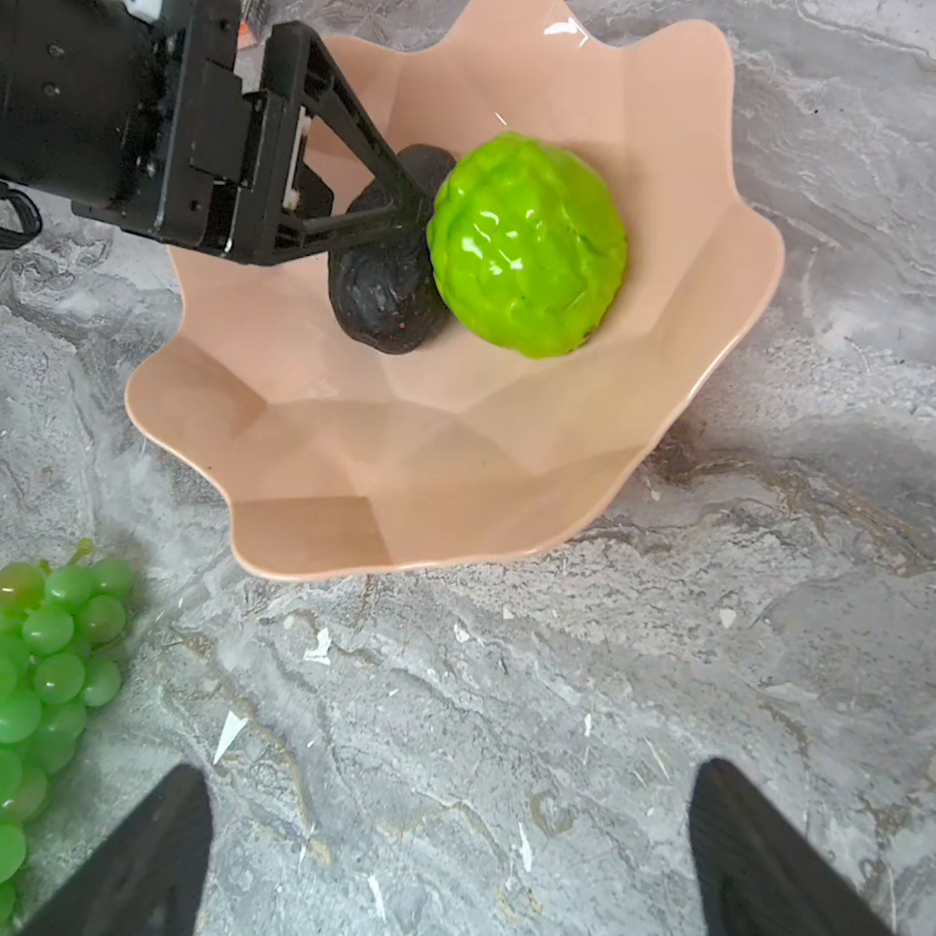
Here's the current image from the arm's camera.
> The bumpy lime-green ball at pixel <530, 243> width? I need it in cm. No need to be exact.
7
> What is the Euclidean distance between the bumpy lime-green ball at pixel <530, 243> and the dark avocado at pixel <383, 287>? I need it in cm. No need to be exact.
7
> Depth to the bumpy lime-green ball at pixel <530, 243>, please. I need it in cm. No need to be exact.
23
